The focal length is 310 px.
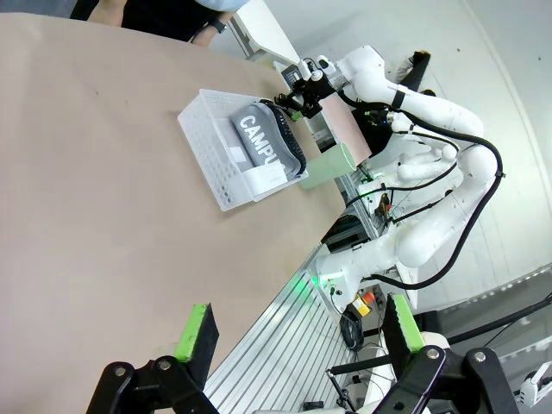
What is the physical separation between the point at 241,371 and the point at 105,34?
718 mm

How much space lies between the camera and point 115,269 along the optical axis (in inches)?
13.04

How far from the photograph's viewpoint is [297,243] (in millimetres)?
723

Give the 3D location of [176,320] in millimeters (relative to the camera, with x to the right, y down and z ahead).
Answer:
(-129, 141, 376)

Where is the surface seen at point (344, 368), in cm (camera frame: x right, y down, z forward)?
(16.5, 37.7, 67.4)

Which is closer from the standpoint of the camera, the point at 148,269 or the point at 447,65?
the point at 148,269

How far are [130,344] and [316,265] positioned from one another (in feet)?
2.62

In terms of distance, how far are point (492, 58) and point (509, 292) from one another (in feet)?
7.71

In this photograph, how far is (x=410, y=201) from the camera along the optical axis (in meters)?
2.83

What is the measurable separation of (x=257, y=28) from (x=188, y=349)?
139.5 centimetres

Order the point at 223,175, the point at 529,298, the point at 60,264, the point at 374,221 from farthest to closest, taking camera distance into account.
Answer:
the point at 529,298 > the point at 374,221 > the point at 223,175 > the point at 60,264

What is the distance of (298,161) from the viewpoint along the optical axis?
2.239 ft

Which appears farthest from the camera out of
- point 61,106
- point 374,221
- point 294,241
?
point 374,221

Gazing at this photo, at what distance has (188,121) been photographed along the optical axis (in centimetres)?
51.9

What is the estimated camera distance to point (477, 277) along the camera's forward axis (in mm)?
2823

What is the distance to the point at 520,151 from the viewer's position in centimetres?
228.9

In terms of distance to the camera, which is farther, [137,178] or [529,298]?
[529,298]

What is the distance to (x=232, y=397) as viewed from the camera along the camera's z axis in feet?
1.81

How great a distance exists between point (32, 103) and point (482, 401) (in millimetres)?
476

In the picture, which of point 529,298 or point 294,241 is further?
point 529,298

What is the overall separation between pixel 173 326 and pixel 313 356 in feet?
1.99

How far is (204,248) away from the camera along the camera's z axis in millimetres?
473

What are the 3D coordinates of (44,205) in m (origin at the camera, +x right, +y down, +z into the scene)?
(-0.255, -0.007, 0.278)
